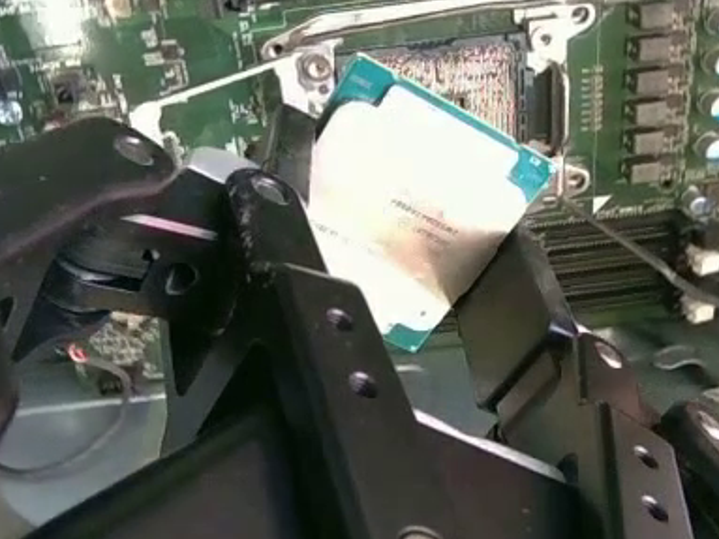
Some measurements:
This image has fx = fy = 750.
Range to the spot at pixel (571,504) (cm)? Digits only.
9.0
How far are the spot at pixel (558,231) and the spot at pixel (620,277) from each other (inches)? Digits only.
1.2
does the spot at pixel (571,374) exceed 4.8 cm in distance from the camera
Yep
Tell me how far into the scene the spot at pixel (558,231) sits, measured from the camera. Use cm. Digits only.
26.5
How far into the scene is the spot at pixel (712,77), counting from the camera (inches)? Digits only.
9.5
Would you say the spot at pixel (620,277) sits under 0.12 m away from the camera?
Nope
